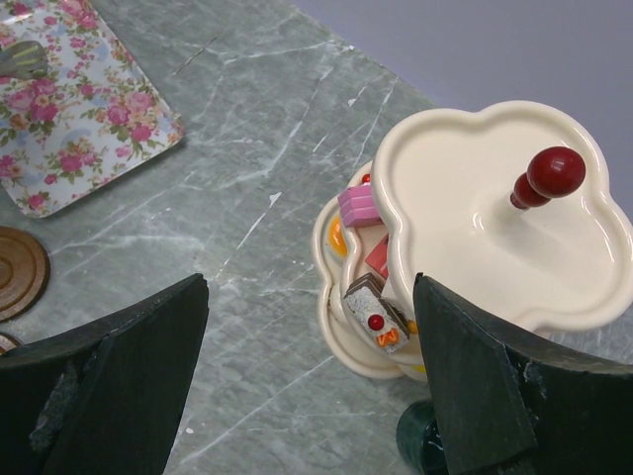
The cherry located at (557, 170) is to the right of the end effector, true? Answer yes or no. yes
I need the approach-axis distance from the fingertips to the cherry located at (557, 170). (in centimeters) roughly 8.6 cm
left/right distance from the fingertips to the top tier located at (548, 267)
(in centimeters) right by 16.6 cm
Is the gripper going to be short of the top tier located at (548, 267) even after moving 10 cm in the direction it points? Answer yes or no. no
